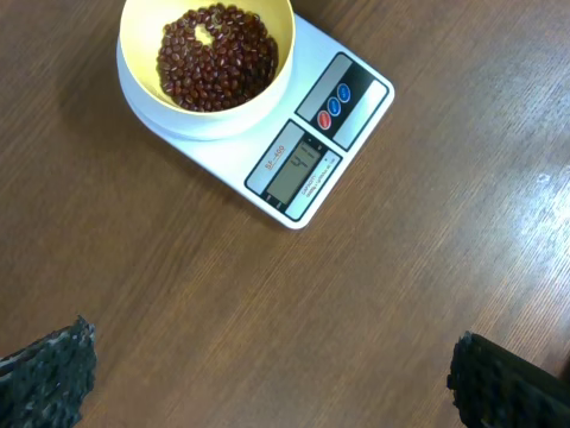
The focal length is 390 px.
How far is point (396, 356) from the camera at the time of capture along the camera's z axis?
0.325 metres

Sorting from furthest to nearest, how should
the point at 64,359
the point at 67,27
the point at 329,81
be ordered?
the point at 67,27, the point at 329,81, the point at 64,359

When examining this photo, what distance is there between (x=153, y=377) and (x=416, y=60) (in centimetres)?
36.0

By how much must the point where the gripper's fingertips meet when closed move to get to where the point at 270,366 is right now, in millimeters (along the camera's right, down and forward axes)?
(-10, 94, 226)

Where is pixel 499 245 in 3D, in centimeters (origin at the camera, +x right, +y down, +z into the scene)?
(18.7, 2.7, 33.7)

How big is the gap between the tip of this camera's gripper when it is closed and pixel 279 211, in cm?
22.4

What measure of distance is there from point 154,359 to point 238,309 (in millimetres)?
80

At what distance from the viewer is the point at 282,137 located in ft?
1.044

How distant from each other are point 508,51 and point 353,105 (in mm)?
162

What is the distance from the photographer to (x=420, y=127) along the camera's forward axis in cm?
34.5

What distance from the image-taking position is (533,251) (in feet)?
1.105

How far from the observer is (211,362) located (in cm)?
32.0

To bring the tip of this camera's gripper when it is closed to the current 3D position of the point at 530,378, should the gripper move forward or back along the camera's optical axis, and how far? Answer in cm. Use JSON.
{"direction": "back", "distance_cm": 2.2}

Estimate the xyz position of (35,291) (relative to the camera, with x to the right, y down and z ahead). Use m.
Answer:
(-0.213, 0.066, 0.323)

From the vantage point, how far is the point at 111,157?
1.104ft

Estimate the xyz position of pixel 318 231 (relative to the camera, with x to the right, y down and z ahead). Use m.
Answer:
(0.029, 0.015, 0.334)

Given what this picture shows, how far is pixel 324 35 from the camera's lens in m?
0.327

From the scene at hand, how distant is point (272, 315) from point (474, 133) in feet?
0.788

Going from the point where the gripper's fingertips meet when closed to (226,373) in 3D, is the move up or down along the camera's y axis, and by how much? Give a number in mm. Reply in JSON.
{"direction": "down", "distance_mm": 99}

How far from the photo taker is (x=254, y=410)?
0.317 metres

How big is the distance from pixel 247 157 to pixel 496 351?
0.837ft

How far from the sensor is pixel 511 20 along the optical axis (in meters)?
0.358

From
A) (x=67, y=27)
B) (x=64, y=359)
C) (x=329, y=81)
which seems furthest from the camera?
(x=67, y=27)

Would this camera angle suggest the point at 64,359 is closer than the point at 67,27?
Yes

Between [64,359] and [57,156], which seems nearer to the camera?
[64,359]

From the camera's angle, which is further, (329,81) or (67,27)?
(67,27)

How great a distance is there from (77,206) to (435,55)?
1.139 feet
